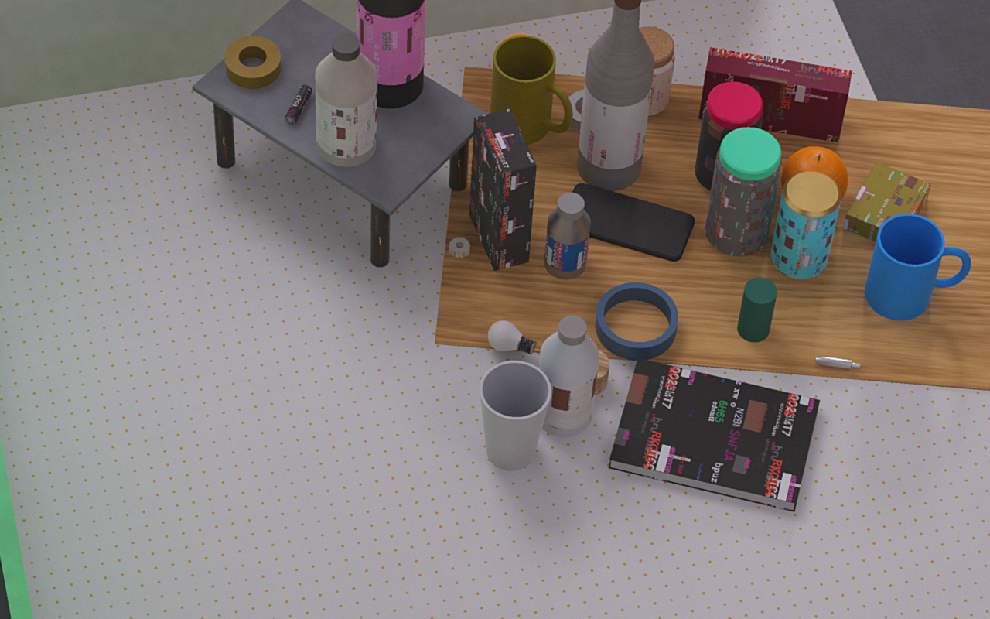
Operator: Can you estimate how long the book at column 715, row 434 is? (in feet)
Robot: 0.7 ft
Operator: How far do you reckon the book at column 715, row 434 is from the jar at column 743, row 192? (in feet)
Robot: 0.9 ft
